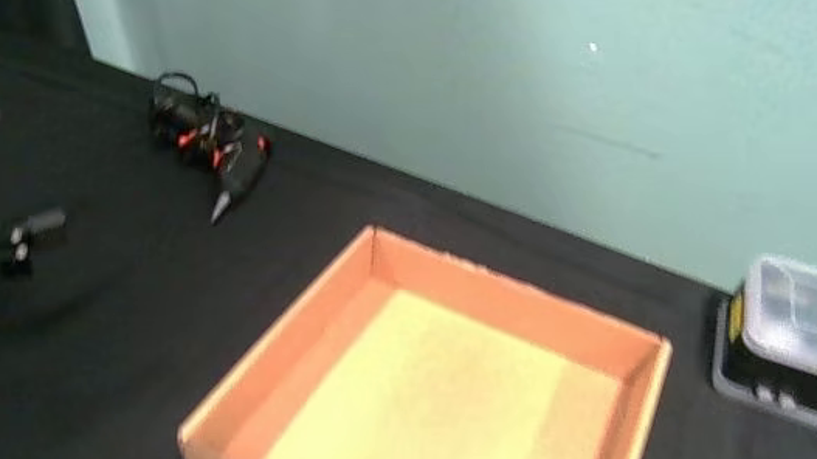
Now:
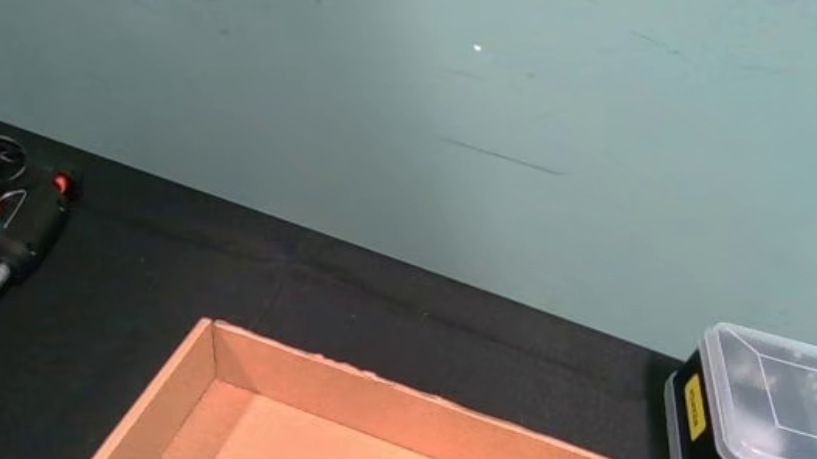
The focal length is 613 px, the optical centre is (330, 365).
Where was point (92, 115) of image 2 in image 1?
[259, 104]
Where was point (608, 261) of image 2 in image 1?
[706, 238]
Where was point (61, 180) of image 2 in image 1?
[261, 142]
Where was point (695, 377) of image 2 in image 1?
[739, 296]
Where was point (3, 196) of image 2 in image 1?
[225, 150]
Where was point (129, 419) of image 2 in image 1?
[320, 282]
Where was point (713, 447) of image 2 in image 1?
[742, 339]
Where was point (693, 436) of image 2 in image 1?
[732, 338]
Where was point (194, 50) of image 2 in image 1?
[350, 50]
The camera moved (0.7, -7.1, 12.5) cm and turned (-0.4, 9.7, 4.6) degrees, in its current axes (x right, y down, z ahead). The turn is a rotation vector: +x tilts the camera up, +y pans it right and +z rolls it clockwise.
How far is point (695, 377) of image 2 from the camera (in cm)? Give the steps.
Match in image 1: (739, 296)
Lens distortion: small
With the camera's turn undone = (739, 296) rotated by (0.4, -9.7, -4.6) degrees = (597, 272)
Shift in y = 272 - 377 = -105 px
Pixels from centre = 272 - 365 = -93 px
Depth = (focal length * move down - pixels from centre * move ahead) / shift = (613 * (-7.1) - (-93) * 12.5) / (-105) = (-4352.3 - (-1162.5)) / (-105) = -3189.8 / (-105) = 30.4 cm
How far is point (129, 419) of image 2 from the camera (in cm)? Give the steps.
Match in image 1: (320, 282)
Lens distortion: small
With the camera's turn undone = (320, 282) rotated by (0.4, -9.7, -4.6) degrees = (208, 281)
Shift in y = 281 - 419 = -138 px
Pixels from centre = 281 - 365 = -84 px
Depth = (focal length * move down - pixels from centre * move ahead) / shift = (613 * (-7.1) - (-84) * 12.5) / (-138) = (-4352.3 - (-1050)) / (-138) = -3302.3 / (-138) = 23.9 cm
